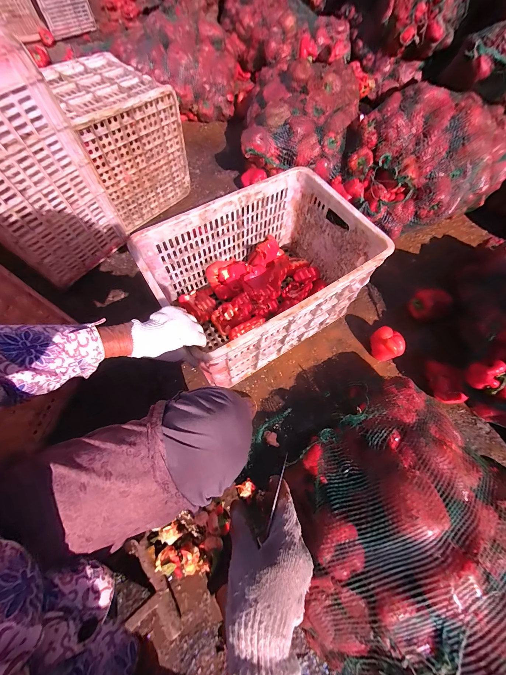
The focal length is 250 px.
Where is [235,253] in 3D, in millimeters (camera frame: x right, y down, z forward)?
(-57, -266, 786)

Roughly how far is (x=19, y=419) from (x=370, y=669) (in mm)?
766

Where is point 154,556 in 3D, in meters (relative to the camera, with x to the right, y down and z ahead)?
(-0.216, 0.480, 0.545)

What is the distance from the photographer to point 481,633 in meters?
0.349

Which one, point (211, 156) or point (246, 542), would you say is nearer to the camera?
point (246, 542)

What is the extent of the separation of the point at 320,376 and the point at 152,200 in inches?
34.02

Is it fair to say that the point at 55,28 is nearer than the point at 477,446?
No

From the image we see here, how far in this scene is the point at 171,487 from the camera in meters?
0.233

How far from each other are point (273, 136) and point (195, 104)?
568mm

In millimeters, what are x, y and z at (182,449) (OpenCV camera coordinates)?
(-68, 108, 239)

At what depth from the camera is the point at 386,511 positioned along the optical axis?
0.428 meters

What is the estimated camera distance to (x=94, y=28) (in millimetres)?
1562

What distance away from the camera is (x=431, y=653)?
13.72 inches

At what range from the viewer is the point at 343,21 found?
131.5 centimetres

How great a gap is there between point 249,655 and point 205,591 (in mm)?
475

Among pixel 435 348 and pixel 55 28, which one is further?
pixel 55 28

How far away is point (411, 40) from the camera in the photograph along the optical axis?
1.152 m

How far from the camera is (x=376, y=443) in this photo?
513 millimetres

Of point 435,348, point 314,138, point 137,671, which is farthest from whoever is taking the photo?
point 314,138

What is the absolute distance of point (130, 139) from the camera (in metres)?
0.731

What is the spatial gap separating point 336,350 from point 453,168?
0.701m

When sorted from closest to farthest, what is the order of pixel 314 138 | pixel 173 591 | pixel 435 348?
pixel 173 591 → pixel 435 348 → pixel 314 138

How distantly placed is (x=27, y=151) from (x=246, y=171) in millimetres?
729
